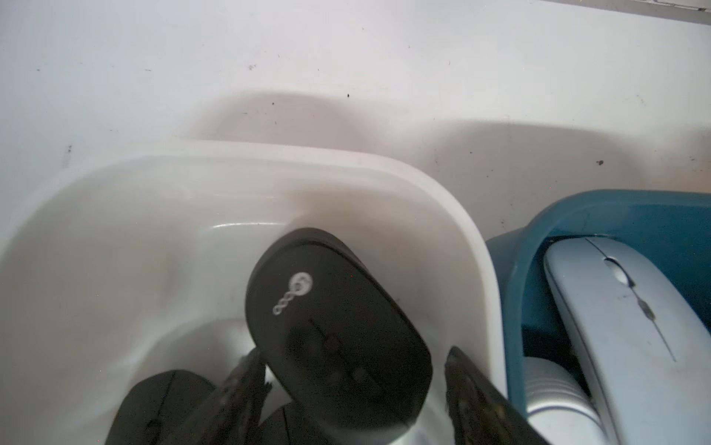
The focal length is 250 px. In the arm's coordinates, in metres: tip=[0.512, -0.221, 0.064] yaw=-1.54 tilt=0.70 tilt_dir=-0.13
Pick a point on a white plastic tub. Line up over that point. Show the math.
White plastic tub: pixel (134, 247)
Spot straight below the gripper: (353, 358)
Error right in the image ≈ -0.099 m
Error up in the image ≈ 0.041 m
Image right, in the arm's axes = (cos(yaw), sin(yaw)) = (cos(-1.54), sin(-1.54)) = (0.031, -1.000)
Image up, in the arm's axes = (-sin(yaw), cos(yaw)) = (1.000, 0.031)
Move = error right * image right + error up * image up = -0.099 * (0.031, -1.000) + 0.041 * (1.000, 0.031) = (0.038, 0.100) m
Target = tip + move = (0.512, -0.221) + (0.038, 0.100) = (0.550, -0.121) m
Length of the move = sqrt(0.038^2 + 0.100^2) = 0.107 m
Already lined up (within 0.02 m)? 0.107 >= 0.02, so no
